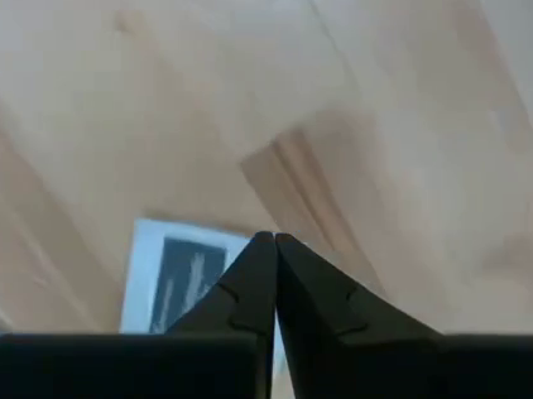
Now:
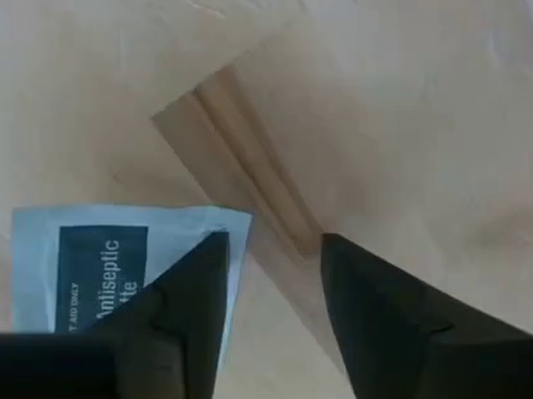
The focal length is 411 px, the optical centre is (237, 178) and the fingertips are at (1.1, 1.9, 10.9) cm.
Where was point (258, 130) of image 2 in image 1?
[318, 175]
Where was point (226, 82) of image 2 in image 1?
[297, 139]
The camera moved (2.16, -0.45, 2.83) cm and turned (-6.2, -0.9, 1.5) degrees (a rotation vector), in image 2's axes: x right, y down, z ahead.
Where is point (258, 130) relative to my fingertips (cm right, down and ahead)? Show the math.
Match in image 1: (318, 175)
Lens distortion: small
Corrected for the turn = (318, 175) rotated by (6.2, 0.9, -1.5) degrees = (325, 128)
Disparity in x = 325 − 258 = 67 px
Pixels from centre = 325 − 237 = 88 px
Depth = (focal length × move right − pixels from centre × move ahead) / disparity = (411 × 2.16 − 88 × 2.83) / 67 = (887.76 − 249.04) / 67 = 638.72 / 67 = 9.5 cm
Right of the camera = (x − centre x) × depth / focal length = (258 − 237) × 9.5 / 411 = 0.5 cm
Down from the camera = (y − centre y) × depth / focal length = (130 − 178) × 9.5 / 411 = -1.1 cm
From the fingertips = (right, down, depth) − fingertips = (0.5, -1.1, 9.5) − (1.1, 1.9, 10.9) = (-0.6, -3.0, -1.4) cm
Is that point where the fingertips would close? no
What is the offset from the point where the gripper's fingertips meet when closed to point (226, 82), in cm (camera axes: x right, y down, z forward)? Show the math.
Match in image 1: (297, 139)
Lens distortion: small
Corrected for the turn = (297, 139) rotated by (6.2, 0.9, -1.5) degrees = (303, 92)
Disparity in x = 303 − 226 = 77 px
Pixels from centre = 303 − 237 = 66 px
Depth = (focal length × move right − pixels from centre × move ahead) / disparity = (411 × 2.16 − 66 × 2.83) / 77 = (887.76 − 186.78) / 77 = 700.98 / 77 = 9.1 cm
Right of the camera = (x − centre x) × depth / focal length = (226 − 237) × 9.1 / 411 = -0.2 cm
Down from the camera = (y − centre y) × depth / focal length = (82 − 178) × 9.1 / 411 = -2.1 cm
From the fingertips = (right, down, depth) − fingertips = (-0.2, -2.1, 9.1) − (1.1, 1.9, 10.9) = (-1.3, -4.0, -1.8) cm
Is that point where the fingertips would close? no
